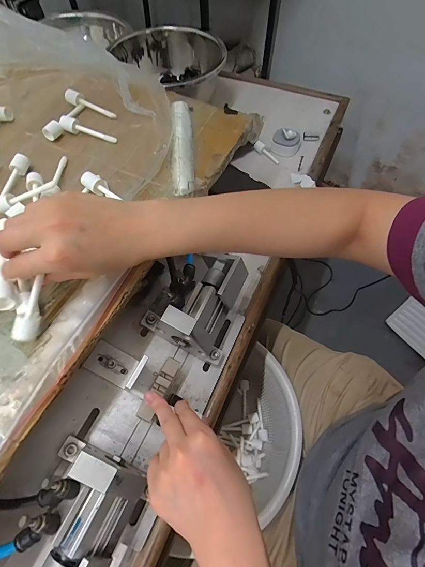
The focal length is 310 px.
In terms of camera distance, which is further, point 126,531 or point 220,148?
point 220,148

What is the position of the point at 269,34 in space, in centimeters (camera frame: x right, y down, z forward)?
(23.5, -103.1, 127.1)

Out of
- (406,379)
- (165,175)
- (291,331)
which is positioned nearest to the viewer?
(165,175)

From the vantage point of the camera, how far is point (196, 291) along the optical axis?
0.36 m

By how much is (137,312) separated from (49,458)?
0.577 feet

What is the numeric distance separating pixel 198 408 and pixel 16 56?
48.8cm

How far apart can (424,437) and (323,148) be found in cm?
61.1

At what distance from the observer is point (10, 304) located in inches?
10.81

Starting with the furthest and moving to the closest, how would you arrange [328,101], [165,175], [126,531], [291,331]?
[328,101] > [291,331] > [165,175] > [126,531]

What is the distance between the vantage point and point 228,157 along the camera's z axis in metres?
0.41

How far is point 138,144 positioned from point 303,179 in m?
0.33

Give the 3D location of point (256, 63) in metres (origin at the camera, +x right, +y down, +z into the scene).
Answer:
(0.199, -0.989, 1.377)

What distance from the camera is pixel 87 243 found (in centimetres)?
23.4

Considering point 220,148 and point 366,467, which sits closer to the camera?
point 366,467

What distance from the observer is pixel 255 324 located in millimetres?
438

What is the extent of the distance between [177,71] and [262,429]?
86.7cm

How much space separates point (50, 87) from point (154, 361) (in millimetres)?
448

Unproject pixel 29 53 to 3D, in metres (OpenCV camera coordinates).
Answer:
(-0.225, -0.284, 0.377)

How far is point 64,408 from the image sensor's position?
1.081 feet

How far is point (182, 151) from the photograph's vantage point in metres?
0.39

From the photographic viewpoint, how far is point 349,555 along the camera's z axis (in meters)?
0.24

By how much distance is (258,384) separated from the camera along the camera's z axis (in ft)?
2.17

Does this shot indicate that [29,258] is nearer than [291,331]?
Yes
